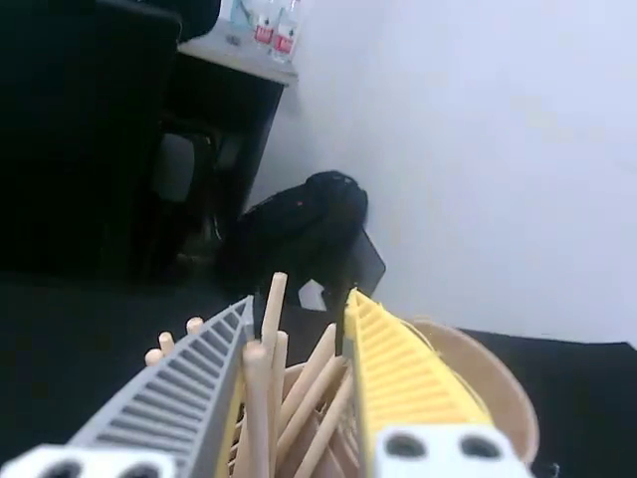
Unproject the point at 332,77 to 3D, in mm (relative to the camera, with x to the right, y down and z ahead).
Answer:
(74, -450, 1311)

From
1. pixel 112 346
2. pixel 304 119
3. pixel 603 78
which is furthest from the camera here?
pixel 304 119

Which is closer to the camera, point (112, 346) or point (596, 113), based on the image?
point (112, 346)

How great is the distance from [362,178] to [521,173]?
0.46 m

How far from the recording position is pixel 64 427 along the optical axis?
304mm

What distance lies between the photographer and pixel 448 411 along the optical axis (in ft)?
0.28

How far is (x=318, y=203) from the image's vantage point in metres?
1.14

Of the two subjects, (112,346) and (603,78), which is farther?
(603,78)

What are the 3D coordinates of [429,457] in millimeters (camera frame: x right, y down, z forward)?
(19, 35, 72)

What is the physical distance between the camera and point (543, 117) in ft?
2.48

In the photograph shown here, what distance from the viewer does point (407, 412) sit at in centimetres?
8.5

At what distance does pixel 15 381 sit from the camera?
0.32m

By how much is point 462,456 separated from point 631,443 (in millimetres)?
553

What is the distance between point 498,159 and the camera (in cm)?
82.6

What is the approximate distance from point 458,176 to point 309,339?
1.916ft

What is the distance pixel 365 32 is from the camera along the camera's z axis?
3.933 feet

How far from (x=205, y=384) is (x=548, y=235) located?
2.492ft

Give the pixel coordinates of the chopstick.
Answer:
(273, 304)
